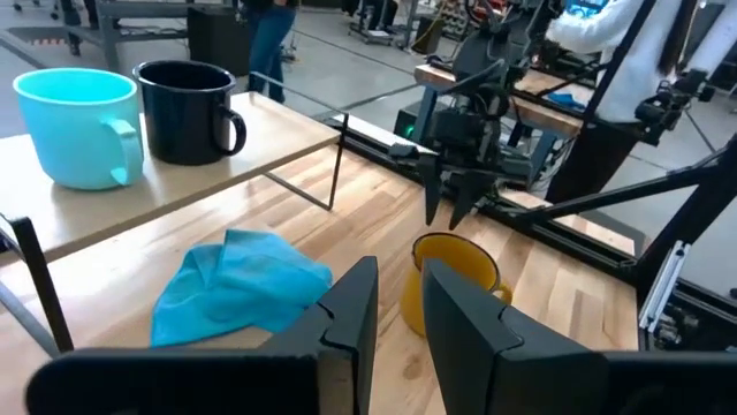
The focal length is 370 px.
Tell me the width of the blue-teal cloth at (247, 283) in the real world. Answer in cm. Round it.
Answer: ~20 cm
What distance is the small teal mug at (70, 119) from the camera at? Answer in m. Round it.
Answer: ~0.30 m
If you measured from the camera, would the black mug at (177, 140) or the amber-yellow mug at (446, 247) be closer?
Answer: the black mug
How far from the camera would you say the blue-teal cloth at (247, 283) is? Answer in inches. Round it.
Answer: ~17 in
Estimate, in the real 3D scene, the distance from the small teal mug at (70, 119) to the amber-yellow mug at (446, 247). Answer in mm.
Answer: ~418 mm
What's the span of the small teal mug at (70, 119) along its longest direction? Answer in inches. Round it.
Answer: ~5 in
